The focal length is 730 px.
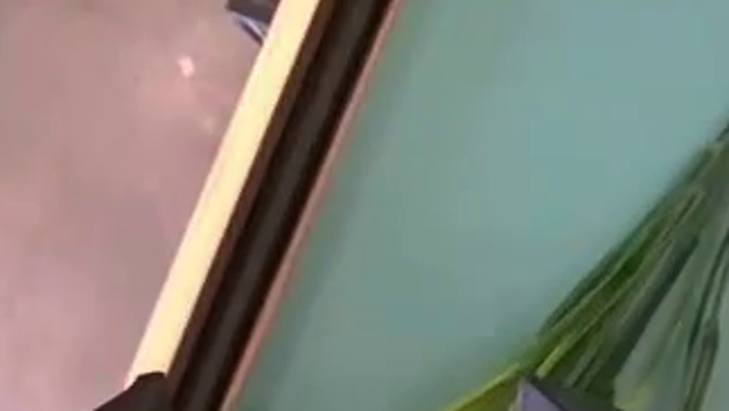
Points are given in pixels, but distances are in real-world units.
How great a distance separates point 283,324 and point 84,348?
1.07 meters

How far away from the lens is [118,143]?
4.084 ft

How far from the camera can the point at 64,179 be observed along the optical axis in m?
1.26

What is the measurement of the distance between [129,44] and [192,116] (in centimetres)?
18.2

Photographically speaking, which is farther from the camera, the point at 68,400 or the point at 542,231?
the point at 68,400

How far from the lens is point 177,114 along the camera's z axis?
122.5 centimetres

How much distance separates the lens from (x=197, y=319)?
25.3 cm

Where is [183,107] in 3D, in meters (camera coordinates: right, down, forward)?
(-0.305, -0.164, 1.224)

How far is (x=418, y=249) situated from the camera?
261 mm

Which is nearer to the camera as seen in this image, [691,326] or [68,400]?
[691,326]

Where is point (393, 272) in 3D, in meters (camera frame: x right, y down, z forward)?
(0.010, 0.024, 0.262)

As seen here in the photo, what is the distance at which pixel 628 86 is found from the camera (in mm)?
253

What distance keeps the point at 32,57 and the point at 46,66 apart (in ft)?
0.12

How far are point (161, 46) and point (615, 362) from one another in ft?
3.75

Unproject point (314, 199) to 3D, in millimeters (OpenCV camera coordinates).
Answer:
(-19, -2, 270)

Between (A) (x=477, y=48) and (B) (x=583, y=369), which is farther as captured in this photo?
(A) (x=477, y=48)

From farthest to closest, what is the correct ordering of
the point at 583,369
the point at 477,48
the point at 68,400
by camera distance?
the point at 68,400, the point at 477,48, the point at 583,369

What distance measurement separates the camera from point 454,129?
0.864 feet

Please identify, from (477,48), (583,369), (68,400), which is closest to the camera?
(583,369)

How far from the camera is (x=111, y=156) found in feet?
4.08

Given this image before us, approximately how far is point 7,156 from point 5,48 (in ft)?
0.67

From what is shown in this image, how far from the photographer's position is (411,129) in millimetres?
267

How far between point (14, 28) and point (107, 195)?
377 millimetres
